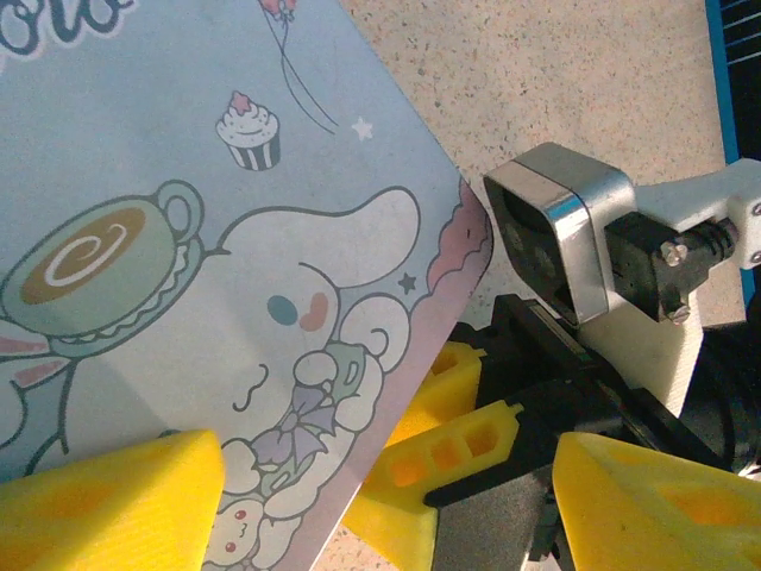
Q1. Which way and how far, horizontally and vertically, to line the fingers up with the pale blue cartoon-printed tin box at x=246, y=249 (inches)?
A1. 1.2 inches to the left and 1.4 inches up

Q2. How far off is the pale blue cartoon-printed tin box from whoever took this picture (inches)?
A2. 3.9 inches

